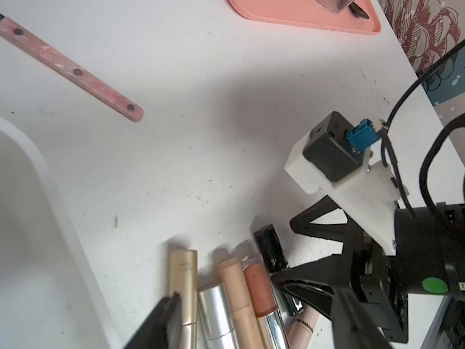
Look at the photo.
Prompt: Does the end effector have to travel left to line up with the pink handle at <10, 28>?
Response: Yes.

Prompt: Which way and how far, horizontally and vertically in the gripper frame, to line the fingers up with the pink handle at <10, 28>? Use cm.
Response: Left by 18 cm / up by 6 cm.

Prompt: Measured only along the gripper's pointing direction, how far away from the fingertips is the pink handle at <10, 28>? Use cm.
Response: 17 cm.

